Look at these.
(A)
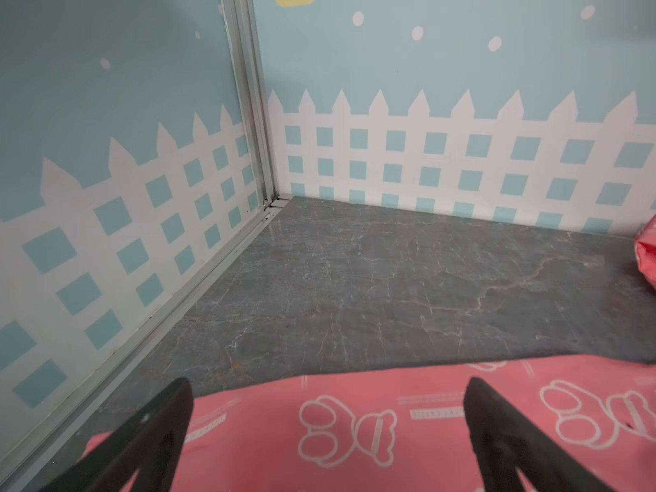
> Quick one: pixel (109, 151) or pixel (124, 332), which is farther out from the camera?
Pixel (124, 332)
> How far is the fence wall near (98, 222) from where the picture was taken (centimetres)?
Approximately 27.5 centimetres
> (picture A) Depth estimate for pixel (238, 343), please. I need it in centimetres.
Approximately 25.6 centimetres
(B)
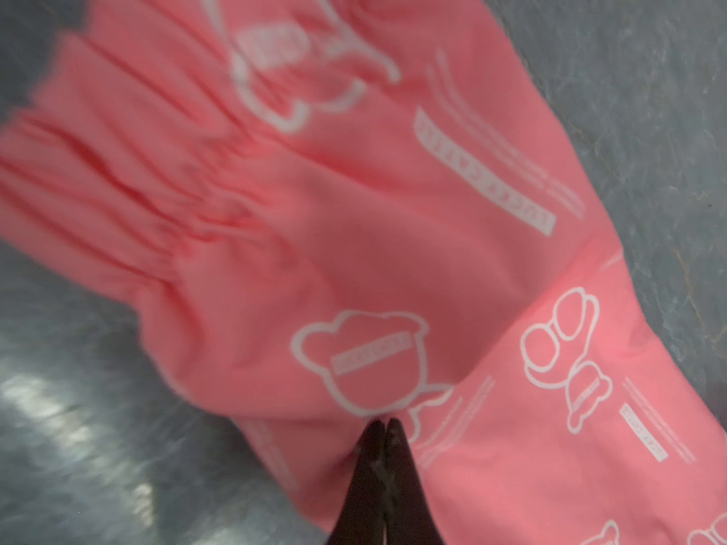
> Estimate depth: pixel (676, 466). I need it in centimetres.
Approximately 15.4 centimetres
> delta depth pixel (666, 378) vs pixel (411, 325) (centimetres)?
Approximately 6.0 centimetres
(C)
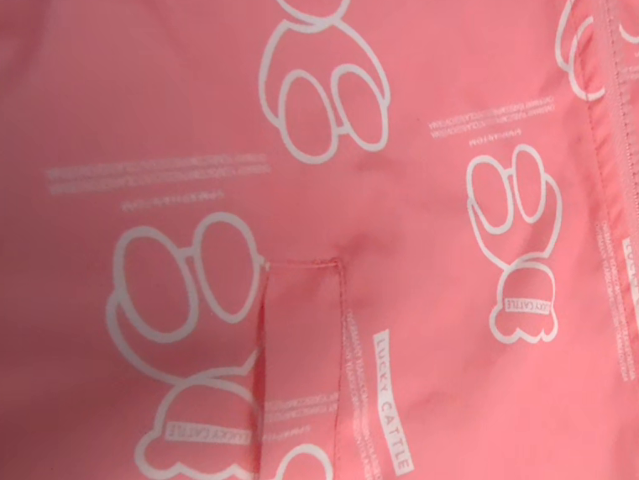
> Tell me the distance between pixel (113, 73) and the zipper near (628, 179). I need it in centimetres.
Approximately 15.5 centimetres
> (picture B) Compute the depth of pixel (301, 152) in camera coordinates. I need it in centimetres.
Approximately 8.1 centimetres
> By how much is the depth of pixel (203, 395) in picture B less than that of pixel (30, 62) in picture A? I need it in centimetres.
12.7 centimetres
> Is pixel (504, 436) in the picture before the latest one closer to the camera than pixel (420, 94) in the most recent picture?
Yes
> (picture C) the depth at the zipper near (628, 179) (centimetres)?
Approximately 18.0 centimetres
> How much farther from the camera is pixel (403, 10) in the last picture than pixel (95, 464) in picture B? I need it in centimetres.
9.4 centimetres
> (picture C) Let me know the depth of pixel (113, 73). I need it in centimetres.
Approximately 15.5 centimetres
